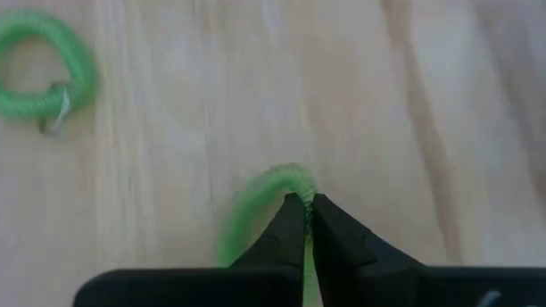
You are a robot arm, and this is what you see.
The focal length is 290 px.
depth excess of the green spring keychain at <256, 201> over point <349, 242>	49 millimetres
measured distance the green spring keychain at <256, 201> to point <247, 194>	5 millimetres
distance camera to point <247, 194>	118 millimetres
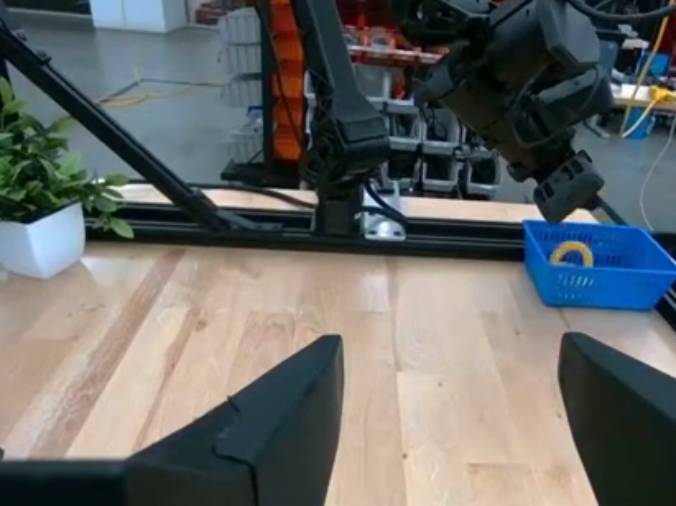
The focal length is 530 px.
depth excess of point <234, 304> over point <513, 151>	84 millimetres
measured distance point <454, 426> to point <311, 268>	269 millimetres
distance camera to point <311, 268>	616 millimetres
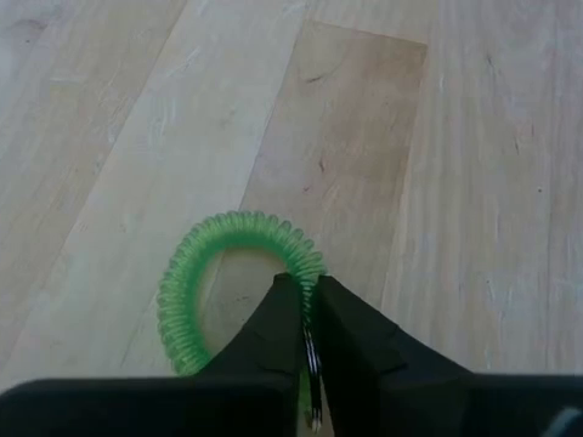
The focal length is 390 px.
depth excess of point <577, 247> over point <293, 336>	49 millimetres
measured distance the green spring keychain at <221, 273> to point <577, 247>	105 millimetres
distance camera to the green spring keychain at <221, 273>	115 millimetres
